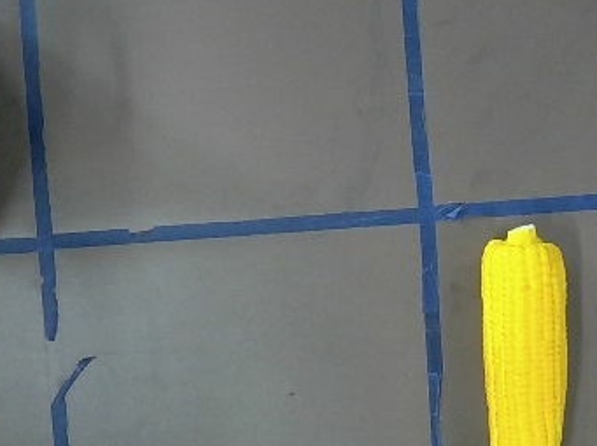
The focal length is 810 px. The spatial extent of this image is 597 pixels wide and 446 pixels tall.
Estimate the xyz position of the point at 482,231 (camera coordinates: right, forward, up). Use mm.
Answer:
(116, 507, -6)

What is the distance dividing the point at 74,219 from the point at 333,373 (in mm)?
192

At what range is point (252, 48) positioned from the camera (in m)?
0.51

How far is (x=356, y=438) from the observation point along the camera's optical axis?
52.1 cm

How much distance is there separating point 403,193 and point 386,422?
5.78 inches

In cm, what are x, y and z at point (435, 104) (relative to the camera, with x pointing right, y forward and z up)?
(8.6, 50.5, 7.5)

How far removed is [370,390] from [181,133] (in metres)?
0.20

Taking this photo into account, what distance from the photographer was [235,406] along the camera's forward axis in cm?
52.7

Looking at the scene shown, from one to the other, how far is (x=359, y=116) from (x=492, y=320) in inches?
5.92

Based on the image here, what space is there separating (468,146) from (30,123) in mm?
278

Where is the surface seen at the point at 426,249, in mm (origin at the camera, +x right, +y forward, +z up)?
(81, 511, -17)

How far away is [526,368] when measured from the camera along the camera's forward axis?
1.552 ft

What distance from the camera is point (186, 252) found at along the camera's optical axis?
1.716 ft

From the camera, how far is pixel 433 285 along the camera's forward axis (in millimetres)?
512

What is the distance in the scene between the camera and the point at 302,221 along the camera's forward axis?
51.6 cm

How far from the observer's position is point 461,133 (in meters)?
0.51

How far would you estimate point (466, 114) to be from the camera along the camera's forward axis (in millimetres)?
504

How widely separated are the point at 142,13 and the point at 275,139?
0.379 ft
